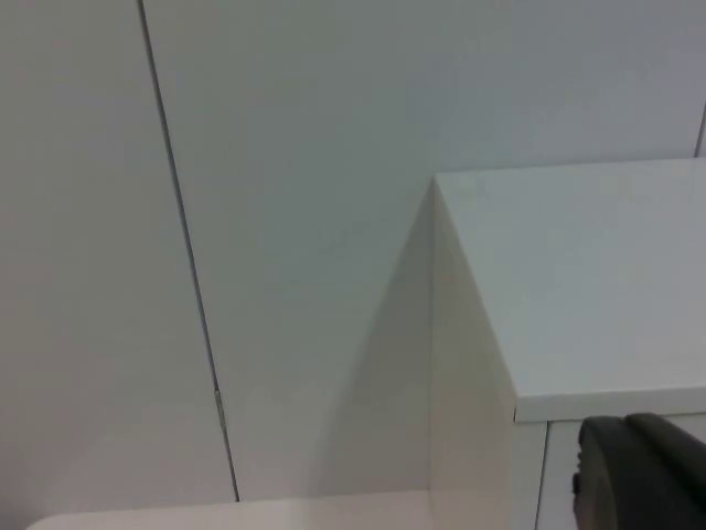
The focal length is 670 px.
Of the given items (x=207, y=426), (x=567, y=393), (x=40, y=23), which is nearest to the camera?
(x=567, y=393)

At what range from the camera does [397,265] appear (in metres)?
0.57

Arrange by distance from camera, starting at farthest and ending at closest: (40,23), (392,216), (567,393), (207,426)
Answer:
(207,426) → (392,216) → (40,23) → (567,393)

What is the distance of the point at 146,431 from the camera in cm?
65.2

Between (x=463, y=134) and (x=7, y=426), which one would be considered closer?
(x=463, y=134)

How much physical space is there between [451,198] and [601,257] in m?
0.12

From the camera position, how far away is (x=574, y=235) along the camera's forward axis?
1.412 feet

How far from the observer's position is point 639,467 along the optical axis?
9.6cm

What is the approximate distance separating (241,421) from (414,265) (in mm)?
233

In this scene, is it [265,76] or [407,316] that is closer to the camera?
[265,76]

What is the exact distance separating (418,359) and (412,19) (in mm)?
297

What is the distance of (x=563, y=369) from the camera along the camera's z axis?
31.2 cm

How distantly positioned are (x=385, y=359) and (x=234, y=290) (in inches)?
5.99

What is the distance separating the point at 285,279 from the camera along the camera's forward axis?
1.869 ft

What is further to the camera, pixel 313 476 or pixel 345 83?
pixel 313 476

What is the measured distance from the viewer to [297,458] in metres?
0.68

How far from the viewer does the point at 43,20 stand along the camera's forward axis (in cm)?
45.2

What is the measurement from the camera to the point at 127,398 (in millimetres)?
629

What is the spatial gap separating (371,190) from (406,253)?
65 mm

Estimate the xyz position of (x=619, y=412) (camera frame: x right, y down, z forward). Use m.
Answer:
(0.117, 0.060, 0.304)

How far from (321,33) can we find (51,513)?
55.9 centimetres

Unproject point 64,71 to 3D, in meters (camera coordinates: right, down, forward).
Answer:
(-0.202, -0.142, 0.471)

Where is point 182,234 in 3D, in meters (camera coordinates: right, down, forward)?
(-0.140, -0.034, 0.542)
